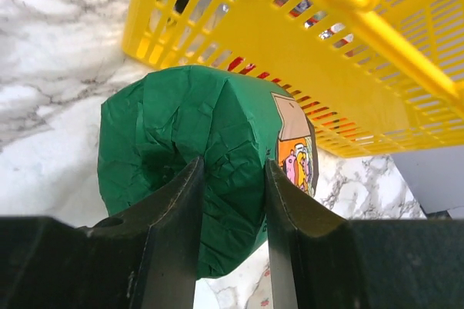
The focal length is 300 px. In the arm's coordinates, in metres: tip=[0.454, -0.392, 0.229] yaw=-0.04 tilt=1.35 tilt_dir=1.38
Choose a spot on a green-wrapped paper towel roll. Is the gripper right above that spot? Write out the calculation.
Green-wrapped paper towel roll: at (183, 113)
Going straight down, the gripper lands at: (235, 166)
Gap right in the image ~ -0.031 m
Gap up in the image ~ 0.019 m
Image right, in the arm's axes = (cos(yaw), sin(yaw)) = (cos(-0.04), sin(-0.04)) = (0.999, -0.040)
Image up, in the arm's axes = (-sin(yaw), cos(yaw)) = (0.040, 0.999)
Move = gap right * image right + gap up * image up = -0.031 * (0.999, -0.040) + 0.019 * (0.040, 0.999) = (-0.030, 0.020) m
New position = tip + move = (0.454, -0.392) + (-0.030, 0.020) = (0.424, -0.372) m
Length of the move = sqrt((-0.030)**2 + 0.020**2) = 0.036 m
Lined up (within 0.02 m)? 0.036 >= 0.02, so no
